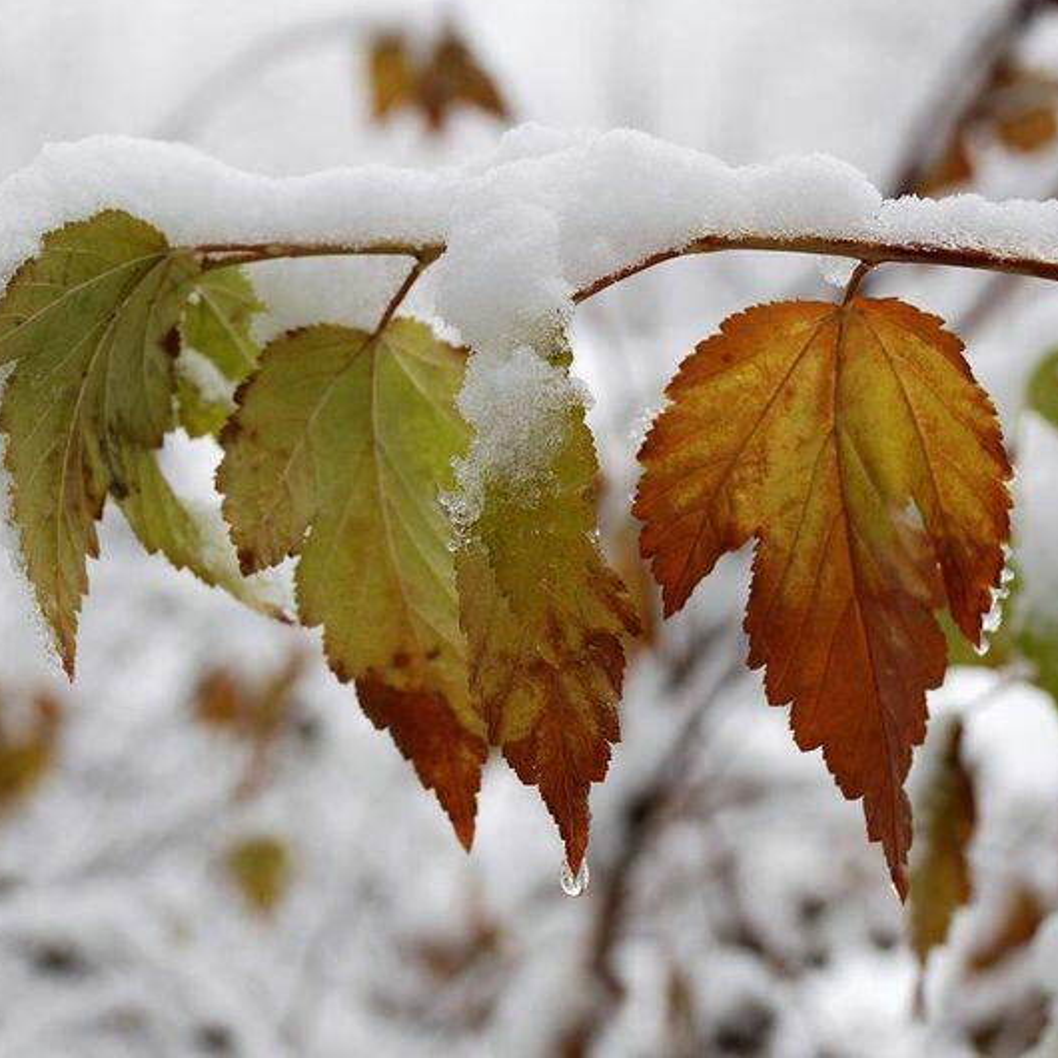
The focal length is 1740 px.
how wide would u say the maple-like leaf at (837, 520) is
Report lengths in inches.
=> ~1.7 inches
Okay, and how long is the maple-like leaf at (837, 520) in inches?
=> ~2.9 inches
Could you estimate how far the maple-like leaf at (837, 520) is from the camera in inches?
=> ~8.4 inches
